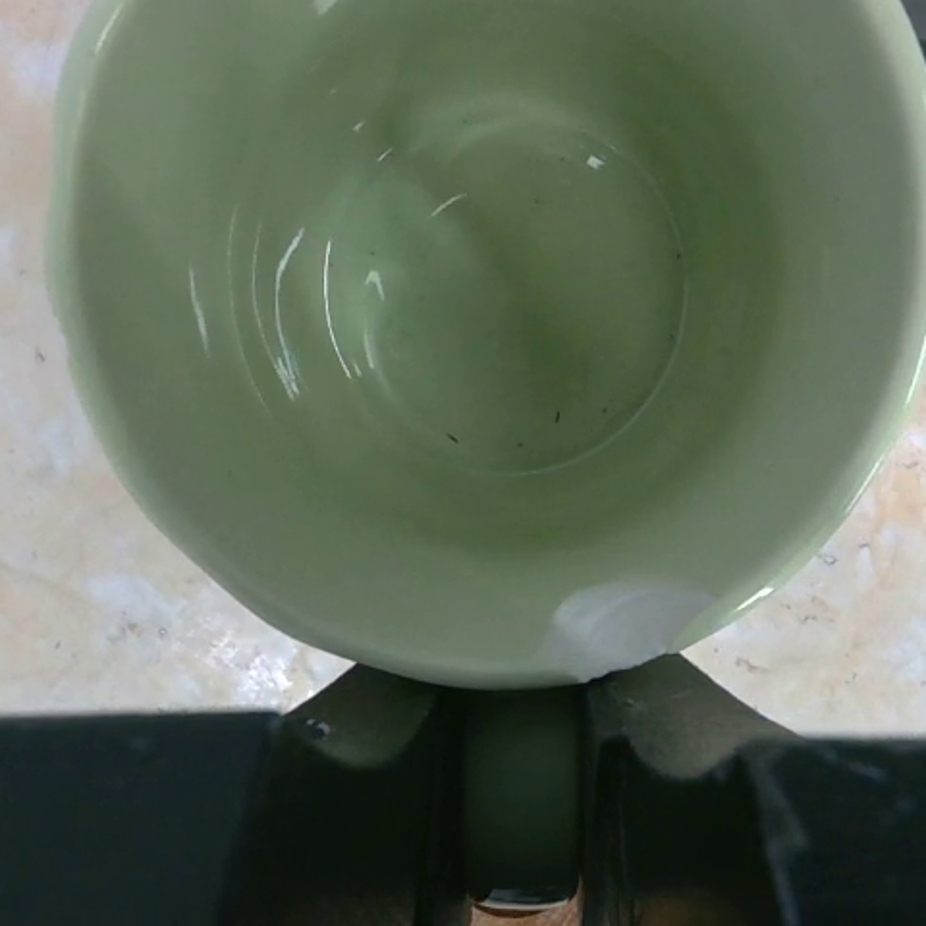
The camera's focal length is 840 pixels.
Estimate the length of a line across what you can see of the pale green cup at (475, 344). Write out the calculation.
Real span ~ 8.6 cm
Edge pixels: (68, 344), (925, 344)
Span in pixels = 925 - 68 = 857 px
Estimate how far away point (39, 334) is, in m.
0.217
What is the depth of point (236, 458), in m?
0.102
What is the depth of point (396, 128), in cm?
13.9
